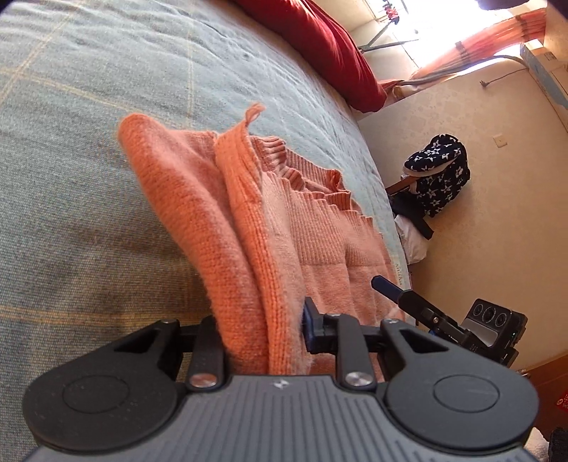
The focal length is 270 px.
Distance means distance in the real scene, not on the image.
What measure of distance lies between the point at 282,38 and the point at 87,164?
1.887 feet

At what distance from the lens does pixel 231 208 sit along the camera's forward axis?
0.10 metres

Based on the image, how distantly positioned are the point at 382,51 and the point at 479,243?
1831 mm

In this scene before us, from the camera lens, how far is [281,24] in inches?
17.39

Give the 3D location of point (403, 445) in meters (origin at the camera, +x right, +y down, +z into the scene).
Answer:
(0.024, 0.041, 0.036)

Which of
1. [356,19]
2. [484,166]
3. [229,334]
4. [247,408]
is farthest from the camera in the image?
[356,19]

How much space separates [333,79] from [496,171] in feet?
4.73

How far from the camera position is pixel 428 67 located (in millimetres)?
1512

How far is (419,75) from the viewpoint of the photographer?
5.180 ft

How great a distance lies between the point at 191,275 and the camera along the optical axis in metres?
0.15

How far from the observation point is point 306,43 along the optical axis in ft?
1.69

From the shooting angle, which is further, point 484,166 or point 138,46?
point 484,166

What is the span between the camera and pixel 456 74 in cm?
143.2

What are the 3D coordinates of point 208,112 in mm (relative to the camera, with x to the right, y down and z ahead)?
(-65, -111, 207)

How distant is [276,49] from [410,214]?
1.18 m

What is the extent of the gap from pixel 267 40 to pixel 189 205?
0.50 meters

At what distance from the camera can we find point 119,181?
125 millimetres

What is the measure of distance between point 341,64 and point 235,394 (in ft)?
2.71

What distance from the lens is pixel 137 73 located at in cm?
15.2

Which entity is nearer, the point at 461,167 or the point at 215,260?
the point at 215,260

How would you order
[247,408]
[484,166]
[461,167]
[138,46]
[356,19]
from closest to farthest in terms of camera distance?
[247,408] < [138,46] < [461,167] < [484,166] < [356,19]

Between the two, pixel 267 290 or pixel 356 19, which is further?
pixel 356 19

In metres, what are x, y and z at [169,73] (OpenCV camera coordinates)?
(-0.097, -0.143, 0.180)
